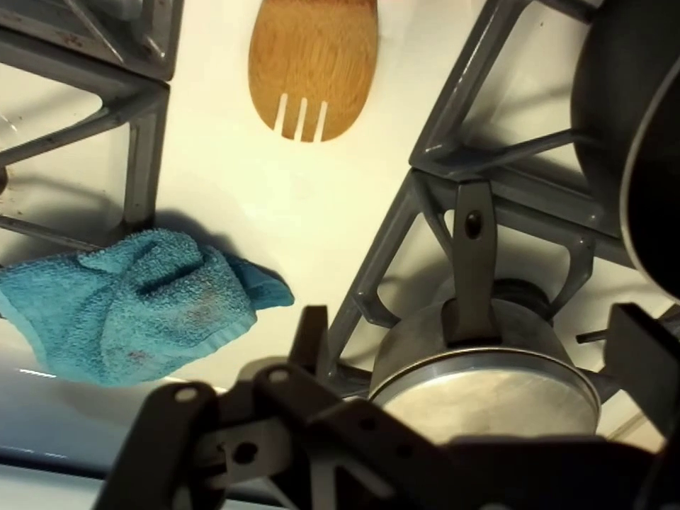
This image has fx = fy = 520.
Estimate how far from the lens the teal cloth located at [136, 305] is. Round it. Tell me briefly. Approximately 31 centimetres.
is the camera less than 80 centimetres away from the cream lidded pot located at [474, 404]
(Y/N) Y
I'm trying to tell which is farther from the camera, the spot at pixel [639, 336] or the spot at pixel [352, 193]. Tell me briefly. the spot at pixel [352, 193]
